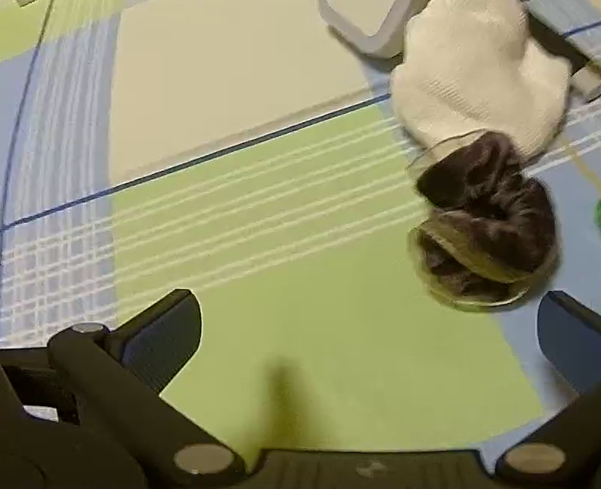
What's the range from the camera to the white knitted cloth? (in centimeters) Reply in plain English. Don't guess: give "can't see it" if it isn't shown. That's 22.6 cm.
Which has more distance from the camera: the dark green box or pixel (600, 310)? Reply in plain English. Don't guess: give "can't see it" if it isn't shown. can't see it
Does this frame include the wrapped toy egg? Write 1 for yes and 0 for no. 0
